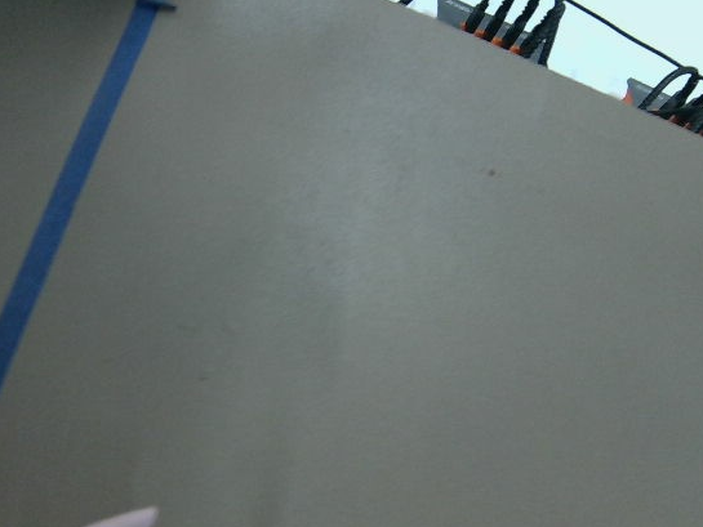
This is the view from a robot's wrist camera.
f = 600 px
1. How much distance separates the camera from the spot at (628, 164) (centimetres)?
About 35.0cm.
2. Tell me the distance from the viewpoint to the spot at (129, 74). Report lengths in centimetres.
26.1cm or so.
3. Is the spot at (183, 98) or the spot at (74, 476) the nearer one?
I'd say the spot at (74, 476).
